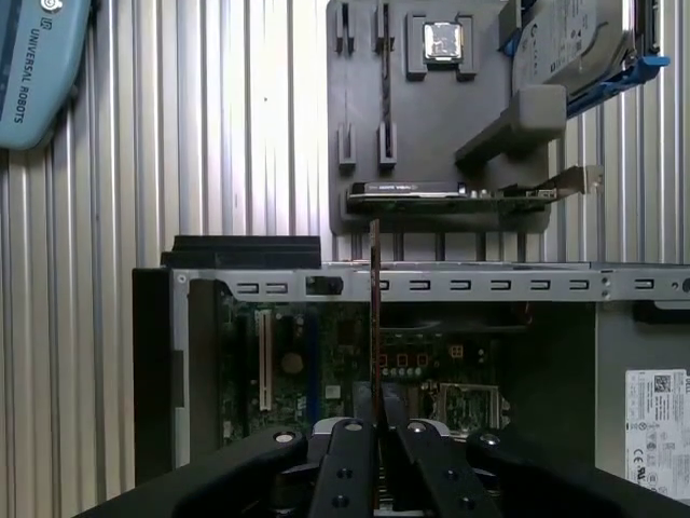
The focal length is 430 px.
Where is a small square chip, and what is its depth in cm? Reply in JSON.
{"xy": [442, 35], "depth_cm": 37.8}
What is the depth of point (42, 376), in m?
0.39
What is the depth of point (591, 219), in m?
0.41
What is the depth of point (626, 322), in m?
0.25
